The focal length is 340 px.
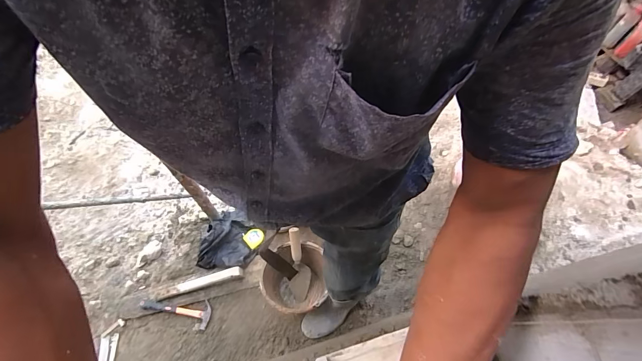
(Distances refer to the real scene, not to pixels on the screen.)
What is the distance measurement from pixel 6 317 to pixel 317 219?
29.5cm

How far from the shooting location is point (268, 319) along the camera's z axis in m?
1.25

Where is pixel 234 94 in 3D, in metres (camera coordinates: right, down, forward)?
(-0.063, -0.063, 0.248)

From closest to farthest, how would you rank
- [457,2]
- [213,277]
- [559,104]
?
[457,2]
[559,104]
[213,277]

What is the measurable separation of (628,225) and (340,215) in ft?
5.18

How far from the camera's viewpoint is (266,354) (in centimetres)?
118.7

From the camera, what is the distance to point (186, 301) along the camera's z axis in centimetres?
128.2

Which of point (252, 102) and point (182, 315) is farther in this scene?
point (182, 315)

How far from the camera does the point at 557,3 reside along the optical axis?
0.17 meters

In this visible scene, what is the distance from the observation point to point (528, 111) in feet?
0.74

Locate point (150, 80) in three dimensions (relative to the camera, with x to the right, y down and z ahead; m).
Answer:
(-0.111, -0.065, 0.219)

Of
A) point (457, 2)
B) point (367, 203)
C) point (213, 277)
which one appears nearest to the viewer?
point (457, 2)

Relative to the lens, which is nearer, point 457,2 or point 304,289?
point 457,2

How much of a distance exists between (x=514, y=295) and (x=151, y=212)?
4.827ft

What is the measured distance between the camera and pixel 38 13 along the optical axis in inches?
6.93

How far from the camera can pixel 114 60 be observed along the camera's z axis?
0.21 m

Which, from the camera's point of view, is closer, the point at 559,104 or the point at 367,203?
the point at 559,104

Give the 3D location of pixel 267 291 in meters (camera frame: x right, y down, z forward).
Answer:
(-0.181, 0.379, 1.152)

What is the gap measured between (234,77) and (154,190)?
1444 mm

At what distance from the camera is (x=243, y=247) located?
54.19 inches

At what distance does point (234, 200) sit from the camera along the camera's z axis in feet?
1.45

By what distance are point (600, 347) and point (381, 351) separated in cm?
23.5

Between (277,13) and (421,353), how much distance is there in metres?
0.28
